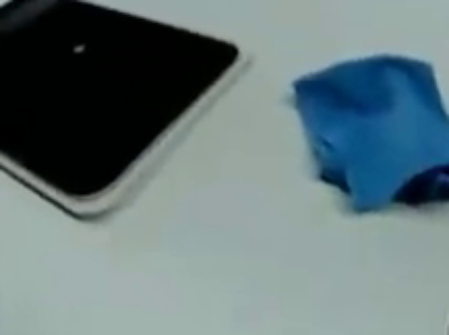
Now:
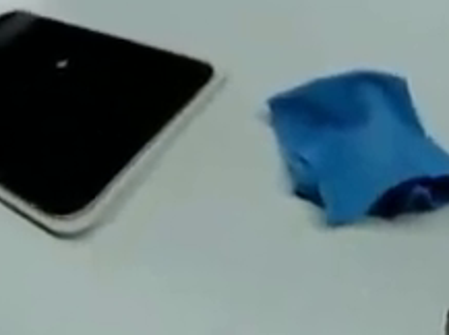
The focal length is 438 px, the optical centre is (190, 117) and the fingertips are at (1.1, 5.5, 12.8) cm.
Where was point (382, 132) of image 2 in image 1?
[407, 118]
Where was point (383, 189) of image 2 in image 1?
[408, 176]
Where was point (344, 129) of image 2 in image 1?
[368, 114]
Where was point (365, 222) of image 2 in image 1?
[390, 208]
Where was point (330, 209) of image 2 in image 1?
[355, 195]
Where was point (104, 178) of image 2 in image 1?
[125, 159]
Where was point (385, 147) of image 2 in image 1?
[410, 134]
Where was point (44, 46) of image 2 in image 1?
[64, 27]
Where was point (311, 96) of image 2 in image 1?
[336, 79]
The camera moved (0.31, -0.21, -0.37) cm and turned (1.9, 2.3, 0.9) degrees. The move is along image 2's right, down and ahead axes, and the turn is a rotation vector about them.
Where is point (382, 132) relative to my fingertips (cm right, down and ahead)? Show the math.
In image 1: (407, 118)
Lens distortion: too large to triangulate
Estimated depth: about 22.2 cm
Right of the camera: about 10.5 cm
Down from the camera: about 0.8 cm
Offset = (right, down, depth) - fingertips = (10.5, 0.8, 22.2) - (1.1, 5.5, 12.8) = (9.4, -4.7, 9.4) cm
Would closing now pinch that exact spot? no
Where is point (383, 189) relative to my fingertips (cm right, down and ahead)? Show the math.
In image 1: (408, 176)
Lens distortion: too large to triangulate
Estimated depth: about 19.4 cm
Right of the camera: about 9.3 cm
Down from the camera: about 3.4 cm
Offset = (right, down, depth) - fingertips = (9.3, 3.4, 19.4) - (1.1, 5.5, 12.8) = (8.2, -2.1, 6.6) cm
Would closing now pinch that exact spot? no
